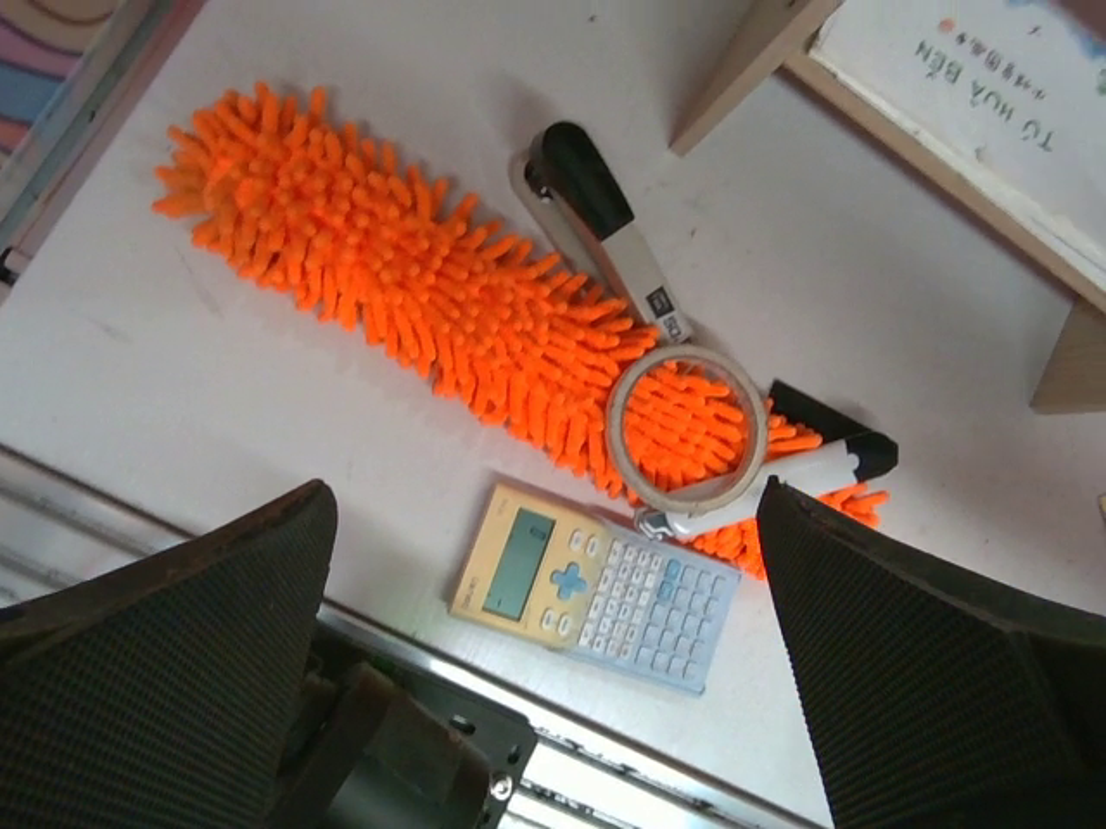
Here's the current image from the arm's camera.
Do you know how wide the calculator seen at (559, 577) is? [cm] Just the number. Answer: 7.7
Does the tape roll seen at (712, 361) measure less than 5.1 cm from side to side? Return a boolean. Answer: false
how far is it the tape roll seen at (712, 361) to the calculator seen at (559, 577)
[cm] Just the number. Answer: 14.8
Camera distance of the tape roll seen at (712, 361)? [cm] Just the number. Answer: 37.6
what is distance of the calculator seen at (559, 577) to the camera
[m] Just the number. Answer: 0.381
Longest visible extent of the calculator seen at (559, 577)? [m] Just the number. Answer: 0.157
